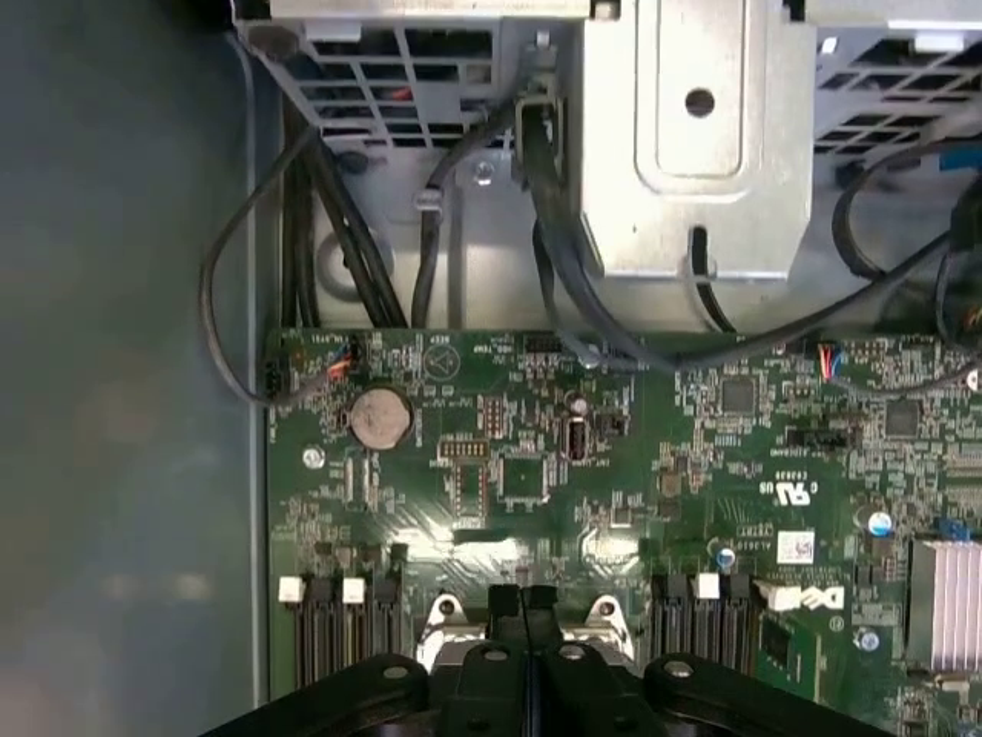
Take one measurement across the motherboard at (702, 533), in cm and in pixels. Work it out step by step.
Actual size ~ 24.3 cm
Edge pixels: (268, 528), (971, 537)
Apparent size = sqrt((971 - 268)**2 + (537 - 528)**2) = 703 px
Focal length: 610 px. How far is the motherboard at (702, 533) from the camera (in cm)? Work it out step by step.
Distance = focal length * actual size / apparent size = 610 * 24.3 / 703 = 21.1 cm
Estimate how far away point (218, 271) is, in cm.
17.5
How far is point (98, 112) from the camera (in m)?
0.119
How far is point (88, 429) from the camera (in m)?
0.118
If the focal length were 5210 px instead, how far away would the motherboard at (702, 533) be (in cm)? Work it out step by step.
Distance = focal length * actual size / apparent size = 5210 * 24.3 / 703 = 180.1 cm
